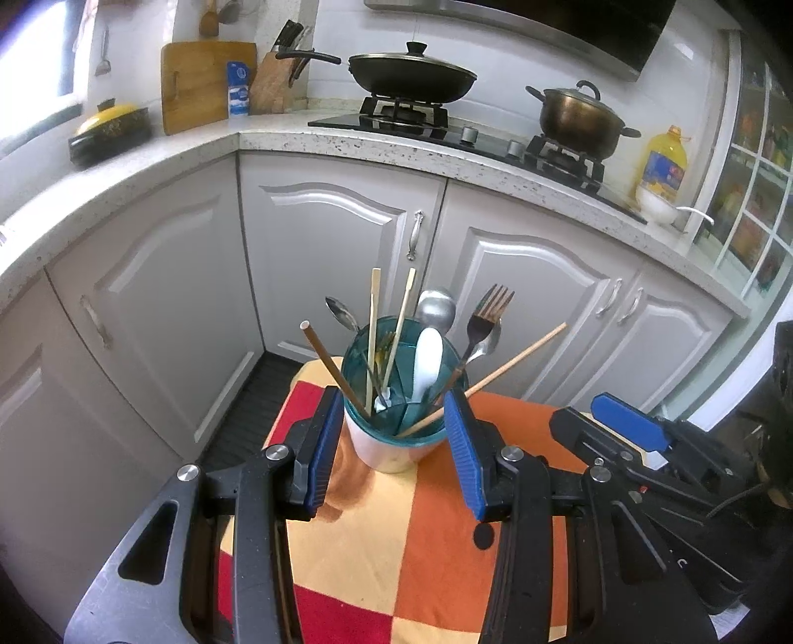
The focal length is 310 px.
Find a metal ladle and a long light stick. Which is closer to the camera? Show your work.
Metal ladle: at (436, 307), depth ≈ 30.0 cm
Long light stick: at (501, 369), depth ≈ 25.0 cm
Compare the depths: 25.0 < 30.0
Closer to the camera: long light stick
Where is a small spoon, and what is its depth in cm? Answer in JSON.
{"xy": [342, 313], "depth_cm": 27.7}
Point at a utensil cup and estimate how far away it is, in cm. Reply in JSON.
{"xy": [397, 396], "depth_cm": 30.7}
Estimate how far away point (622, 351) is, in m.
0.629
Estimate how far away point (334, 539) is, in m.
0.259
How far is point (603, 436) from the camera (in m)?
0.109
